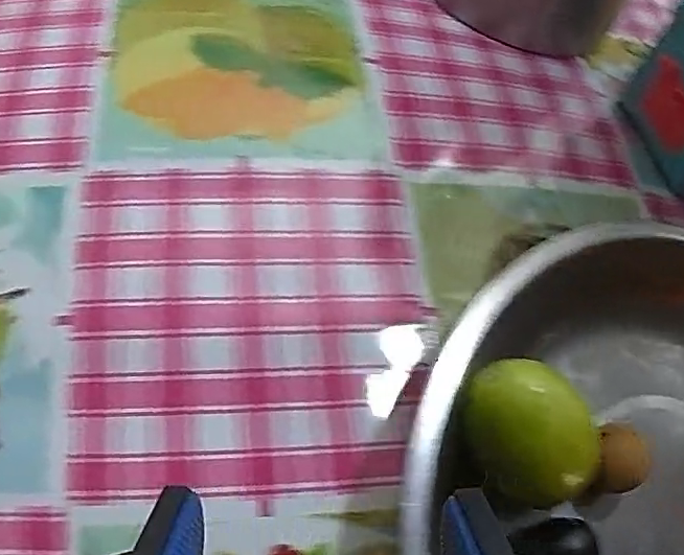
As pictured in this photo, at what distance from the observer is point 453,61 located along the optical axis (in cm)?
29.7

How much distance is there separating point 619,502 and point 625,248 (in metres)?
0.10

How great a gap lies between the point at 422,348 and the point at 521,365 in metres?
0.04

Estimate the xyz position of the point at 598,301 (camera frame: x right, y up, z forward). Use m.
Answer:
(0.099, -0.008, 0.233)

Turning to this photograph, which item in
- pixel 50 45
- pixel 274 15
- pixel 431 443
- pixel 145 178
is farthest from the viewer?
pixel 274 15

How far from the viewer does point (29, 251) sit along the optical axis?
21.1 cm

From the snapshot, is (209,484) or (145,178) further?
(145,178)

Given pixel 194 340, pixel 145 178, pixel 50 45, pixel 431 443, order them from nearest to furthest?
pixel 431 443 → pixel 194 340 → pixel 145 178 → pixel 50 45

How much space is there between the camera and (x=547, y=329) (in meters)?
0.23

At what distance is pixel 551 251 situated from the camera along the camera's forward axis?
8.40 inches

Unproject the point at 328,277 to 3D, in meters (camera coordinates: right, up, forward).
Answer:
(-0.005, 0.000, 0.229)

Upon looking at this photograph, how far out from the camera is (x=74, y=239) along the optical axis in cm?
21.6

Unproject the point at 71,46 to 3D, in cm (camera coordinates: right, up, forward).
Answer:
(-11.9, 10.6, 25.7)

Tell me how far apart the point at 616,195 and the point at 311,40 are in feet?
0.52

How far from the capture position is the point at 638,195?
284 mm

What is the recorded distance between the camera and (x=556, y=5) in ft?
0.97

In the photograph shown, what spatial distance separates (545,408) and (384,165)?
12.2cm

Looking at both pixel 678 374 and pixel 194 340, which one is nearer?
pixel 194 340

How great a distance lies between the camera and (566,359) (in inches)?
9.06

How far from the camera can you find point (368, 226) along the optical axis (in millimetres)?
243

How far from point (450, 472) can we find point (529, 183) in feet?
0.46

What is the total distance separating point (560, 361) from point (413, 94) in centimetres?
13.3
